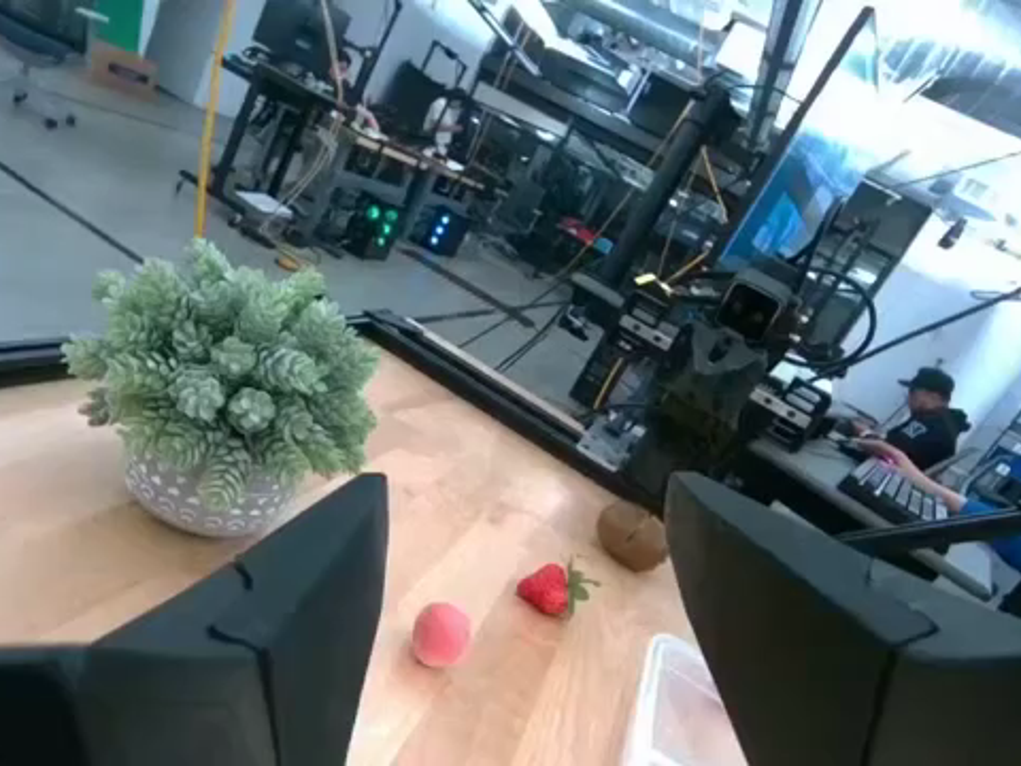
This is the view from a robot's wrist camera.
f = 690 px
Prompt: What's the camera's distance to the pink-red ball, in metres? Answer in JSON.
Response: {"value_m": 0.358}

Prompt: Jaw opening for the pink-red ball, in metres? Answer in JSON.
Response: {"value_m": 0.029}

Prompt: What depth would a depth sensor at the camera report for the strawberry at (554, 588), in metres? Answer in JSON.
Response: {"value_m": 0.461}

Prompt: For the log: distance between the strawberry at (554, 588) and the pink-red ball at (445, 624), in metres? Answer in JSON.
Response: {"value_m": 0.124}

